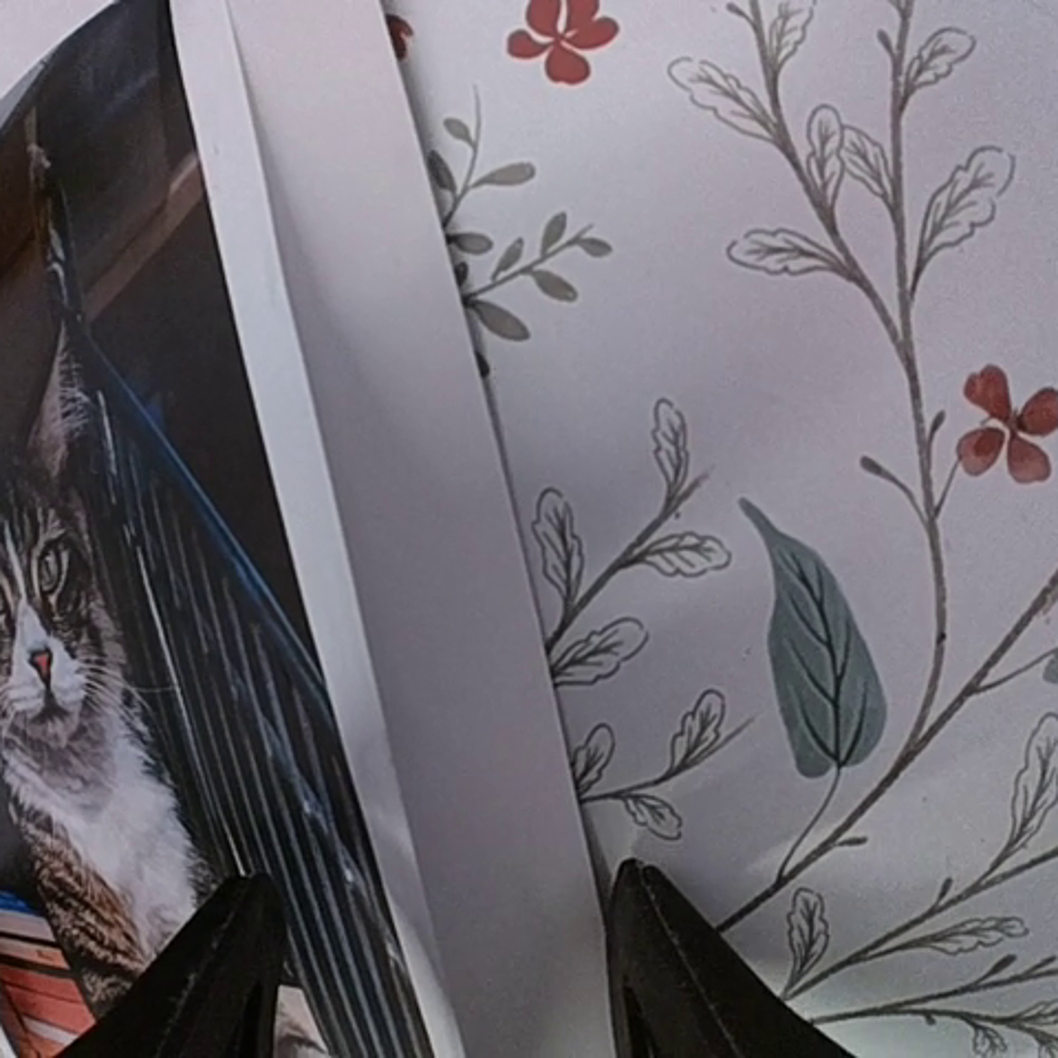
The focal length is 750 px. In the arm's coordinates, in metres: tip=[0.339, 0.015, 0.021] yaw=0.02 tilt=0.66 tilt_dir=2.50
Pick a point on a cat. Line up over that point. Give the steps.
Cat: pixel (124, 880)
Spot straight below the gripper: (486, 869)
Error right in the picture ≈ -0.096 m
Error up in the picture ≈ -0.033 m
Picture right, in the arm's axes = (cos(yaw), sin(yaw)) = (cos(0.02), sin(0.02)) = (1.000, 0.020)
Picture up, in the arm's axes = (-sin(yaw), cos(yaw)) = (-0.020, 1.000)
Move = error right * picture right + error up * picture up = -0.096 * (1.000, 0.020) + (-0.033) * (-0.020, 1.000) = (-0.095, -0.035) m
Target = tip + move = (0.339, 0.015) + (-0.095, -0.035) = (0.244, -0.020) m
Distance to move = sqrt((-0.095)^2 + (-0.035)^2) = 0.101 m
Lined up to begin with (within 0.02 m)? 0.101 >= 0.02, so no
